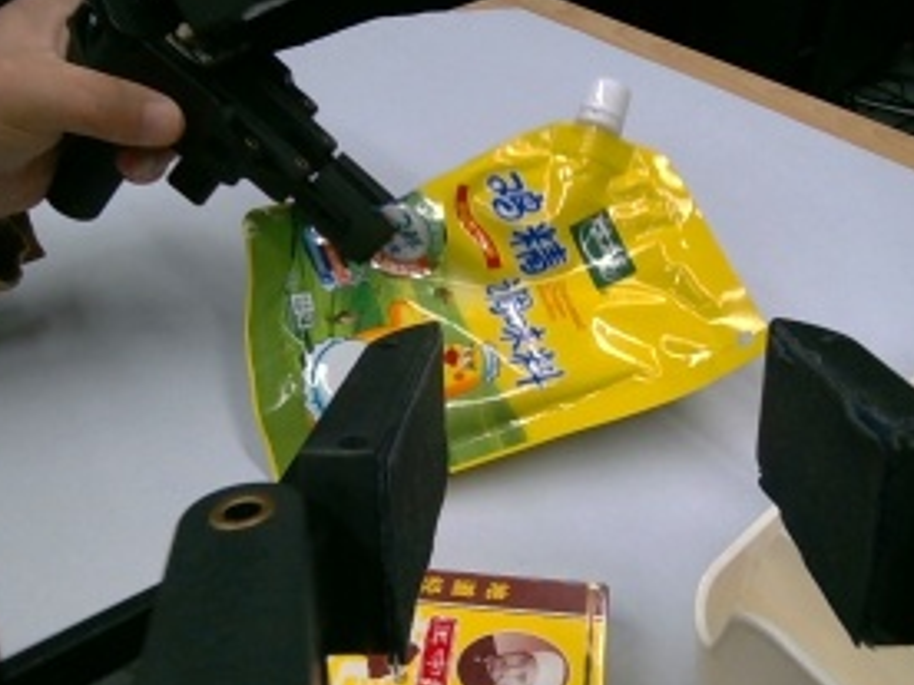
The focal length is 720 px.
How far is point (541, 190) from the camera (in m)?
0.311
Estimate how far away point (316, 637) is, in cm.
5.3
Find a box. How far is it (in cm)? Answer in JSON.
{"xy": [485, 656], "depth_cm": 21.6}
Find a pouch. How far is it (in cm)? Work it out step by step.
Pixel: (558, 282)
Edges: (250, 375), (709, 231)
Size in pixels = sqrt((709 - 250)^2 + (375 - 231)^2) = 481 px
Actual size ≈ 20.4 cm
Distance from the camera = focal length * actual size / size in pixels = 720 * 20.4 / 481 = 30.5 cm
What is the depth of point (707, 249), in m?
0.307
